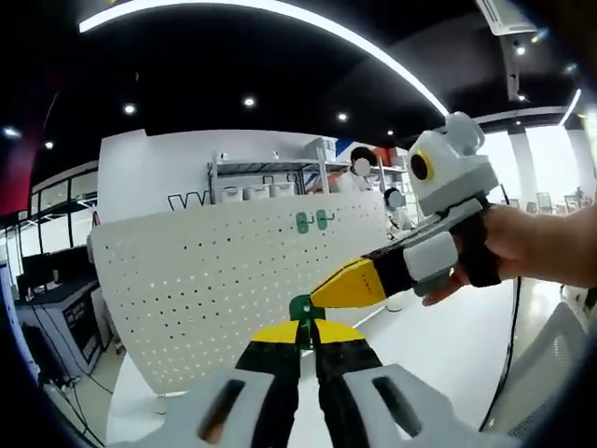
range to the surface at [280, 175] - 3.1 m
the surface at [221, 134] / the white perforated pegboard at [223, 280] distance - 2.9 m
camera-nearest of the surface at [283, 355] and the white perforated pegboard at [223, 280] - The surface at [283, 355]
